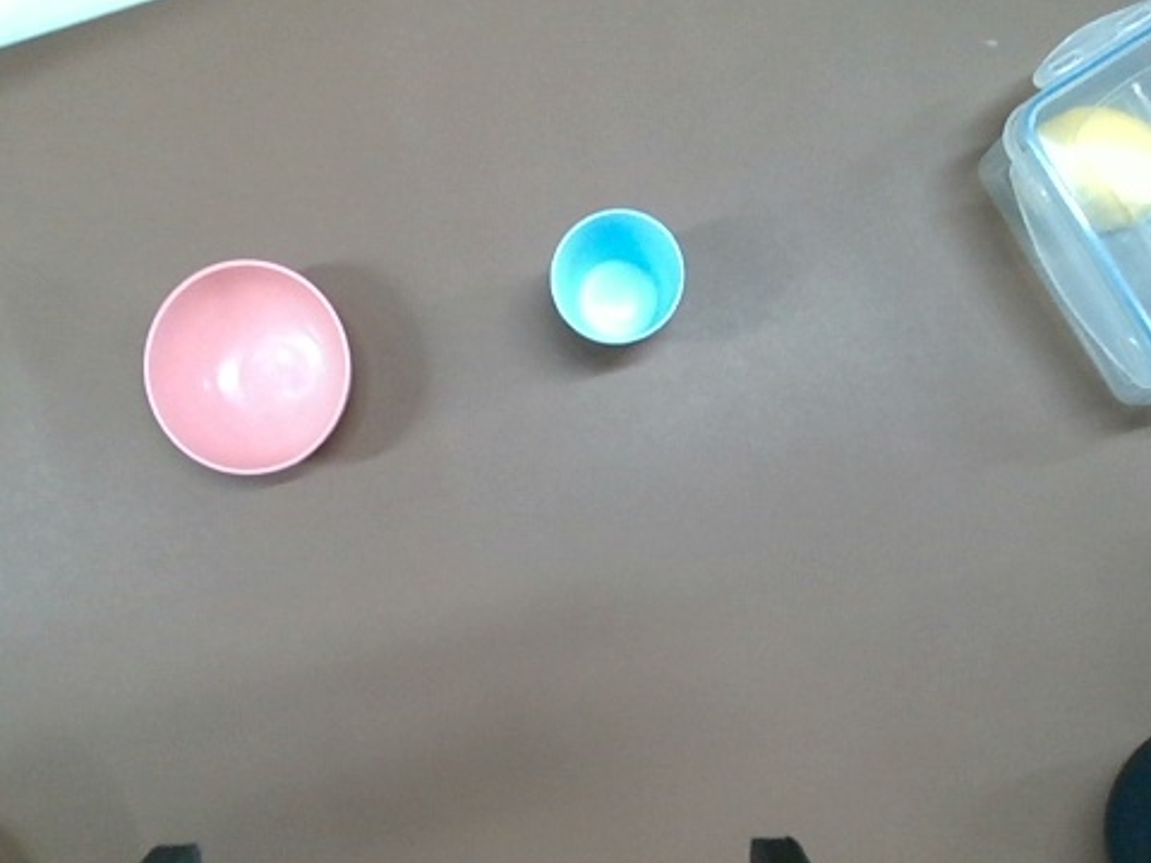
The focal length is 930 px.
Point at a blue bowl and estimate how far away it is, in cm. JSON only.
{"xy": [619, 269], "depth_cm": 60.1}
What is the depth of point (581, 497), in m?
0.622
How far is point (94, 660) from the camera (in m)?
0.661
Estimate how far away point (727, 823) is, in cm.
62.5
